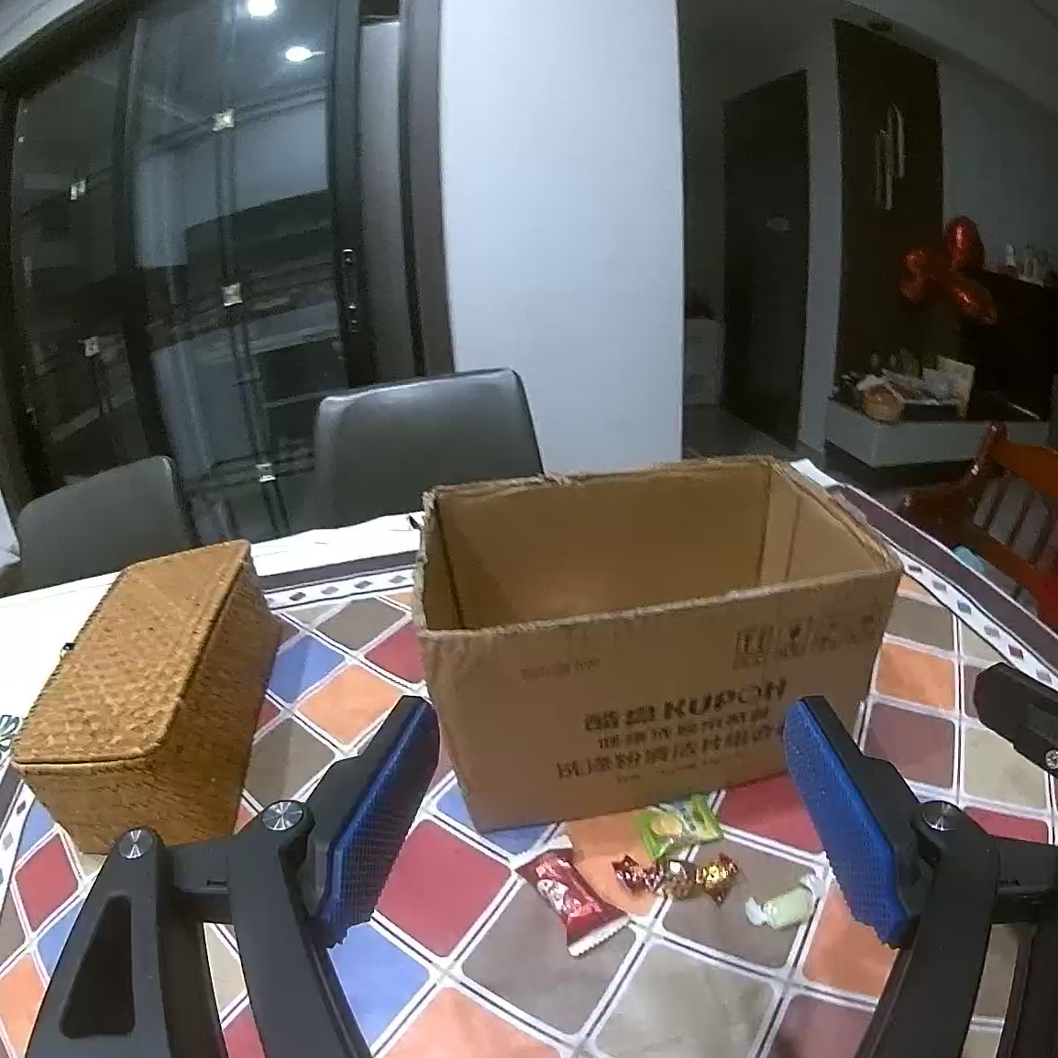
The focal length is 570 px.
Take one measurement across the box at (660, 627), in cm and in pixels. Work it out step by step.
Physical size ≈ 20.6 cm
Edges: (645, 469), (678, 799)
Apparent size = √((678 − 645)² + (799 − 469)²) = 332 px
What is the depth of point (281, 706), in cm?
38.0
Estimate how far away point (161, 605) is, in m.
0.337
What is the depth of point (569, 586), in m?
0.388
